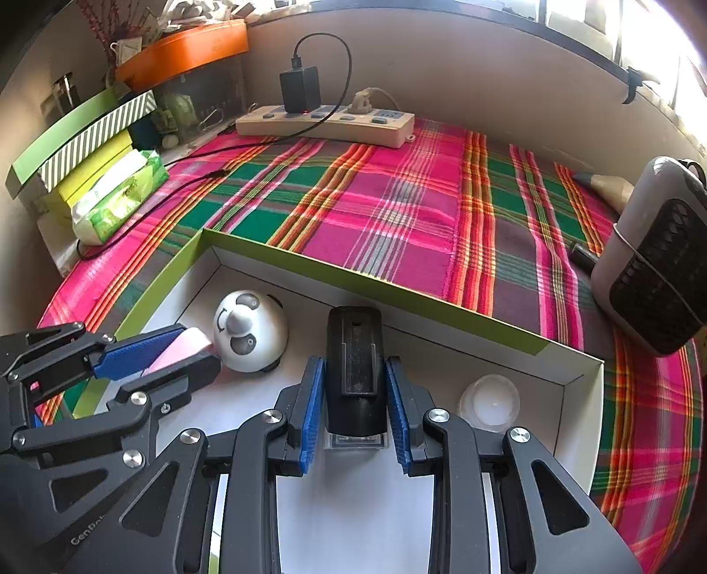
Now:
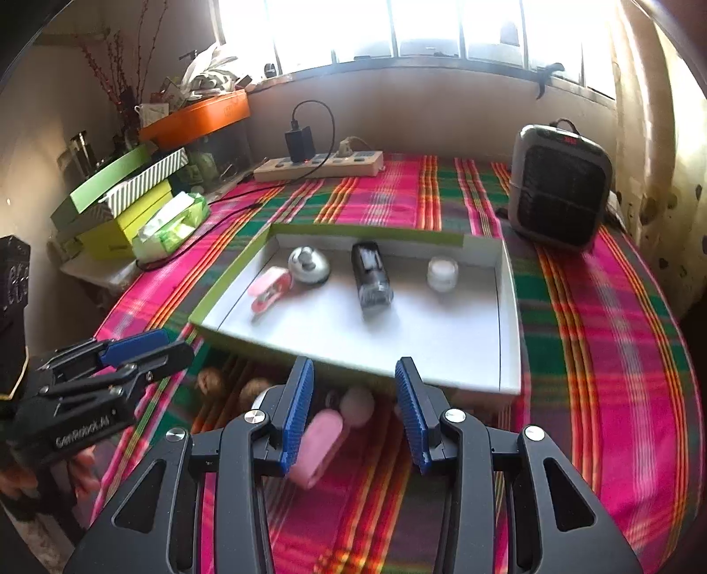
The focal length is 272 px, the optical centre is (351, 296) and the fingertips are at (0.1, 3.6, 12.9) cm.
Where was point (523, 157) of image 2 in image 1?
[653, 209]
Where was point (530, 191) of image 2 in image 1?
[643, 259]
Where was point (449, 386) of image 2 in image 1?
out of view
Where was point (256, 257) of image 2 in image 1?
[180, 284]
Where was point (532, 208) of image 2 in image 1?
[627, 281]
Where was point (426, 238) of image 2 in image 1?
[470, 324]
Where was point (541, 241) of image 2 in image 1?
[623, 329]
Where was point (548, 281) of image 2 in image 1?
[618, 407]
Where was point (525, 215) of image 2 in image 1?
[617, 287]
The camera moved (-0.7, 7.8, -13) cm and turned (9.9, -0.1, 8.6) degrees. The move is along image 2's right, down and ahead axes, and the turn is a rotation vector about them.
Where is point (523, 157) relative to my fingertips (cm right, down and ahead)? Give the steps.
Same point in image 1: (653, 209)
Lens distortion: too large to triangulate
Depth by eye: about 21.4 cm
Right of the camera: about 17.8 cm
Down from the camera: about -14.4 cm
From the fingertips = (right, down, depth) - fingertips = (17.8, -14.4, 21.4) - (0.1, 3.6, 12.9) = (17.7, -18.0, 8.5) cm
Would closing now pinch that exact spot? no
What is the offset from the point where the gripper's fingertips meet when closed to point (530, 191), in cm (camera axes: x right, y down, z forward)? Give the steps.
Same point in image 1: (643, 259)
Lens distortion: too large to triangulate
Depth by eye: about 22.6 cm
Right of the camera: about 18.9 cm
Down from the camera: about -11.1 cm
From the fingertips = (right, down, depth) - fingertips = (18.9, -11.1, 22.6) - (0.1, 3.6, 12.9) = (18.8, -14.7, 9.7) cm
Would closing now pinch that exact spot? no
